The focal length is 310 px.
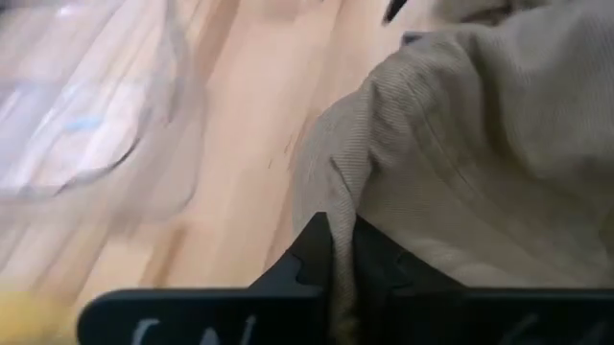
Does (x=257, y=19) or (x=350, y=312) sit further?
(x=257, y=19)

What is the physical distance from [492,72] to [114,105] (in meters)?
0.33

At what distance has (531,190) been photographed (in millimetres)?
168

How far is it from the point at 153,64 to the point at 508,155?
1.106 ft

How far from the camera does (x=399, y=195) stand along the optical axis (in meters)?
0.15

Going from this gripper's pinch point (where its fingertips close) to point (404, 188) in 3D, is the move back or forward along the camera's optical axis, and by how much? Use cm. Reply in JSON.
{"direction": "forward", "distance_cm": 4.1}

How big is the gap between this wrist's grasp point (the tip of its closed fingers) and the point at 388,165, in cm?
4.4

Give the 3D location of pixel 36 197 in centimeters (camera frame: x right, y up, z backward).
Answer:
(-24.3, -2.0, -27.3)

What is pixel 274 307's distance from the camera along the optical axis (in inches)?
1.43

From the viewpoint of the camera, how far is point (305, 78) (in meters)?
0.32

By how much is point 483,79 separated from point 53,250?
333 mm

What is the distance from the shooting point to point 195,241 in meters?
0.26

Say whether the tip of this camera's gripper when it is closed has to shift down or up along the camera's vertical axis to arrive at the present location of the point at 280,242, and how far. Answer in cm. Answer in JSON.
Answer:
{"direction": "down", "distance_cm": 3.6}

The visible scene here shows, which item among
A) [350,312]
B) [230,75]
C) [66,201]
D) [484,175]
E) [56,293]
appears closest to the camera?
[350,312]

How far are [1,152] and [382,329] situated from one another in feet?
1.26

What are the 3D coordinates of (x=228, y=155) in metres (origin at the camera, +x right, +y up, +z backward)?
(-0.075, 0.019, -0.287)

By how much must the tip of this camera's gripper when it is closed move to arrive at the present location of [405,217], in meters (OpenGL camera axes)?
(0.038, -0.002, -0.046)

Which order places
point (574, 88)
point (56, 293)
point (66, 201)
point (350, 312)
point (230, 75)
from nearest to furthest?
point (350, 312), point (574, 88), point (56, 293), point (66, 201), point (230, 75)

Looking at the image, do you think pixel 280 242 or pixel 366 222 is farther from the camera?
pixel 280 242

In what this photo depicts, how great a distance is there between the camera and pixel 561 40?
13.4cm

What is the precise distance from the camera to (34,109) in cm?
31.0

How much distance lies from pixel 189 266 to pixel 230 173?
8.5cm

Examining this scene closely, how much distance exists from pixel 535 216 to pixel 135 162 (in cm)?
31.1

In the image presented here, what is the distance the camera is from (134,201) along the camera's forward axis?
0.27 meters

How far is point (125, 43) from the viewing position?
1.124 ft

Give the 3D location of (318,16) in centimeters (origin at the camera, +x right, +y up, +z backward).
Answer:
(1.0, 18.3, -35.4)

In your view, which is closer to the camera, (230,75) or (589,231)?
(589,231)
